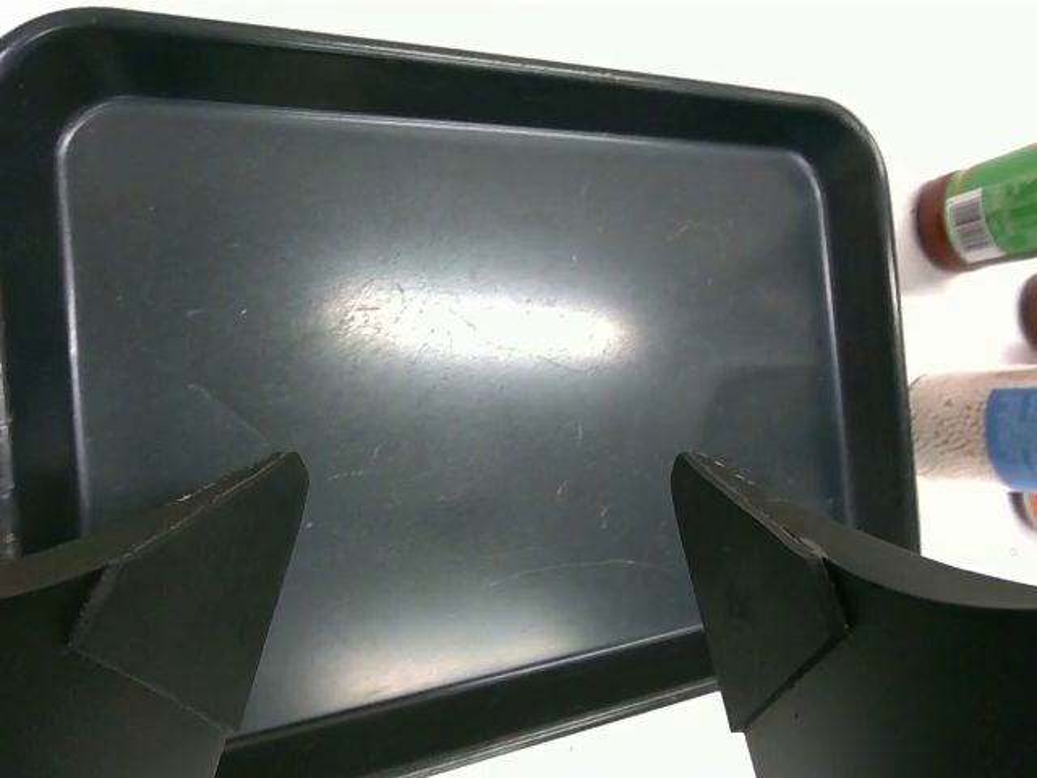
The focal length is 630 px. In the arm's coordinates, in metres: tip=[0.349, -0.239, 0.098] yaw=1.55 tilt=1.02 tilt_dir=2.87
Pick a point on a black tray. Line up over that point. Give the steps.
Black tray: pixel (488, 284)
Going straight down, the gripper lands at: (405, 463)
Offset right in the image ≈ 0.030 m
Offset up in the image ≈ 0.068 m
Image right, in the arm's axes = (cos(yaw), sin(yaw)) = (cos(1.55), sin(1.55)) = (0.021, 1.000)
Image up, in the arm's axes = (-sin(yaw), cos(yaw)) = (-1.000, 0.021)
Move = offset right * image right + offset up * image up = 0.030 * (0.021, 1.000) + 0.068 * (-1.000, 0.021) = (-0.067, 0.031) m
Goal = tip + move = (0.349, -0.239) + (-0.067, 0.031) = (0.282, -0.208) m
Length of the move = sqrt((-0.067)^2 + 0.031^2) = 0.074 m
Lined up before moving (within 0.02 m)? 0.074 >= 0.02, so no
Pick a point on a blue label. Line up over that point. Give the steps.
Blue label: pixel (1010, 420)
Going straight down, the gripper lands at: (405, 463)
Offset right in the image ≈ 0.250 m
Offset up in the image ≈ 0.016 m
Image right, in the arm's axes = (cos(yaw), sin(yaw)) = (cos(1.55), sin(1.55)) = (0.021, 1.000)
Image up, in the arm's axes = (-sin(yaw), cos(yaw)) = (-1.000, 0.021)
Move = offset right * image right + offset up * image up = 0.250 * (0.021, 1.000) + 0.016 * (-1.000, 0.021) = (-0.011, 0.250) m
Goal = tip + move = (0.349, -0.239) + (-0.011, 0.250) = (0.338, 0.011) m
Length of the move = sqrt((-0.011)^2 + 0.250^2) = 0.250 m
Lined up before moving (within 0.02 m)? 0.250 >= 0.02, so no
